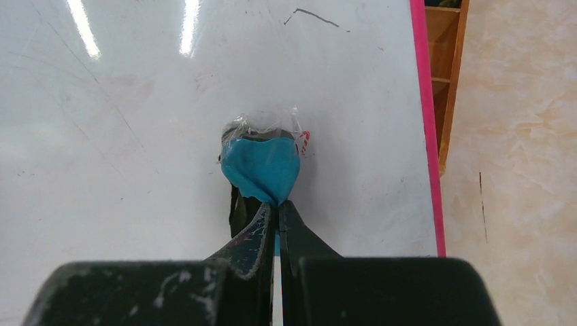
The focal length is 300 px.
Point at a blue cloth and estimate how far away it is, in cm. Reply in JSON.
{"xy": [259, 163], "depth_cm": 13.2}
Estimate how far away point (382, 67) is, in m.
0.127
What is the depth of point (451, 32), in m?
0.302
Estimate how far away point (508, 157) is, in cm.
28.3
